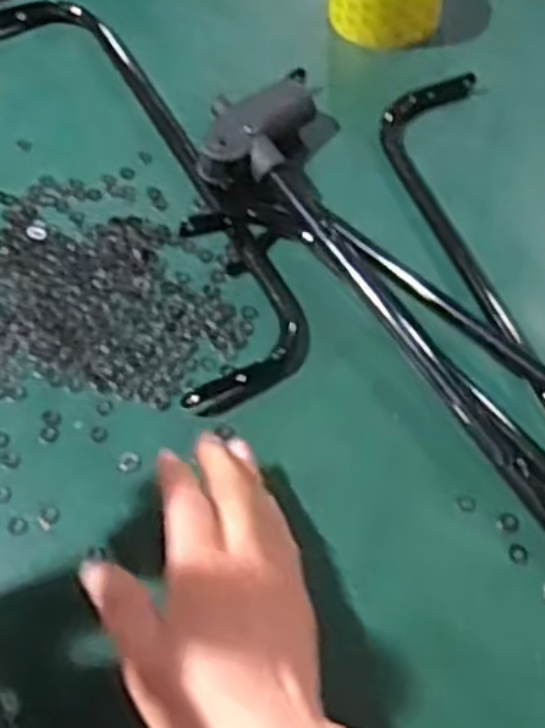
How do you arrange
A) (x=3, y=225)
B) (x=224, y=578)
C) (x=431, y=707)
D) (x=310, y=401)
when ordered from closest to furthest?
(x=224, y=578) < (x=431, y=707) < (x=310, y=401) < (x=3, y=225)

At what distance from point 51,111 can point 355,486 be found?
0.34m

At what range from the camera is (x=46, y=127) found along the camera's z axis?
64.0cm

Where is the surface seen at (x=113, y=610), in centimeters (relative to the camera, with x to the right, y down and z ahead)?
(-6.9, 10.7, 42.6)

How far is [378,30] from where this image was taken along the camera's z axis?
66.2cm

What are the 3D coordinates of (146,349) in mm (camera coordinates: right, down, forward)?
(-74, -9, 555)

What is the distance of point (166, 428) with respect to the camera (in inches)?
20.89

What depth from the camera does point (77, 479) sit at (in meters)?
0.52

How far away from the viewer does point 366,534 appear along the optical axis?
19.59 inches

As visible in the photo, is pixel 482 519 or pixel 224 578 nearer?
pixel 224 578

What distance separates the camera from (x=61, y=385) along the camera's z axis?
1.787 ft

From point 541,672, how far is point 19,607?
26.0 cm

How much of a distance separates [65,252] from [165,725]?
0.30m

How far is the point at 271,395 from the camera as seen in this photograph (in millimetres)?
536

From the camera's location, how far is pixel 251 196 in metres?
0.62

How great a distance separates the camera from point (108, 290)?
575mm

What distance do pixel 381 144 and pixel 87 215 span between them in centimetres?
20.2

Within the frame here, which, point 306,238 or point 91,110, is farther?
point 91,110

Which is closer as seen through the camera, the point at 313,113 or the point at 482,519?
the point at 482,519

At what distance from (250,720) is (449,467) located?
7.32 inches

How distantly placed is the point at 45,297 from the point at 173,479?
17.9cm

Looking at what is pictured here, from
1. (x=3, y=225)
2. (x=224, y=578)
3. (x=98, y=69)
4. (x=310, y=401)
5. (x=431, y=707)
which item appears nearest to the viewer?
(x=224, y=578)

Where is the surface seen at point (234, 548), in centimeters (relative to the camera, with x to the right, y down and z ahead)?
(-1.7, 8.1, 42.7)
